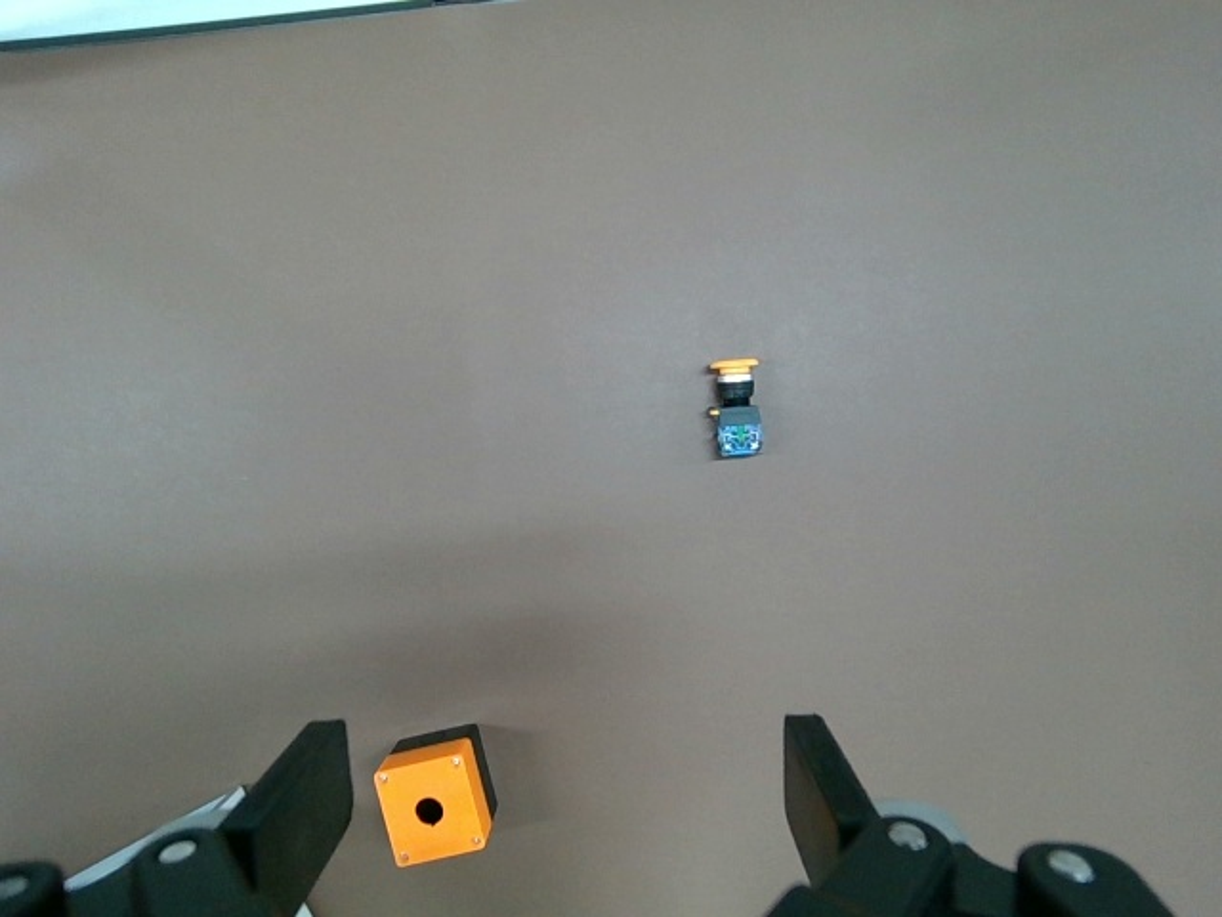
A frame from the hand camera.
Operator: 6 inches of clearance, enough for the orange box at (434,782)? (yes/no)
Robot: Yes.
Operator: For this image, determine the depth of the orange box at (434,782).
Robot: 56.5 centimetres.
